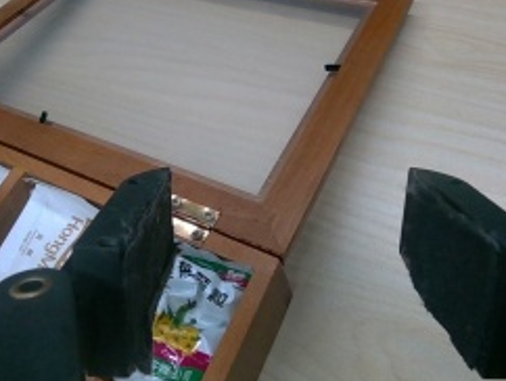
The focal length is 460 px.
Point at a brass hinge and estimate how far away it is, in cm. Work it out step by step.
Location: (195, 218)
Opposite edges: (183, 238), (196, 204)
Apparent size = sqrt((196 - 183)**2 + (238 - 204)**2) = 36 px
Actual size ~ 1.5 cm
Depth = focal length * actual size / apparent size = 460 * 1.5 / 36 = 19.2 cm
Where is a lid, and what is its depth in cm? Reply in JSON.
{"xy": [189, 63], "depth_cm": 29.5}
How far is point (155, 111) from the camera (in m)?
0.279
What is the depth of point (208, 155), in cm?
25.6
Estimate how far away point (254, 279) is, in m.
0.163
